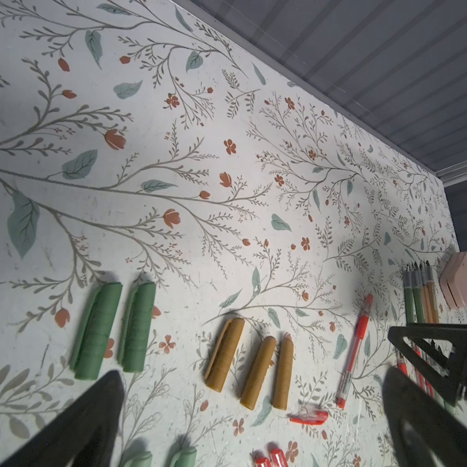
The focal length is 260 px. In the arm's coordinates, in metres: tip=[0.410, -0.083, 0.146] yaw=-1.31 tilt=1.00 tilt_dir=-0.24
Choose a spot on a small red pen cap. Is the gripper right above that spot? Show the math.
Small red pen cap: at (275, 451)
Going straight down, the gripper lands at: (146, 361)
Gap right in the image ≈ 0.120 m
Gap up in the image ≈ -0.074 m
Image right, in the arm's axes = (cos(yaw), sin(yaw)) = (cos(-1.31), sin(-1.31)) = (0.258, -0.966)
Image up, in the arm's axes = (-sin(yaw), cos(yaw)) = (0.966, 0.258)
Move = gap right * image right + gap up * image up = 0.120 * (0.258, -0.966) + (-0.074) * (0.966, 0.258) = (-0.041, -0.135) m
New position = tip + move = (0.410, -0.083) + (-0.041, -0.135) = (0.369, -0.218) m
Distance to move = sqrt((-0.041)^2 + (-0.135)^2) = 0.141 m
Lined up (within 0.02 m)? 0.141 >= 0.02, so no
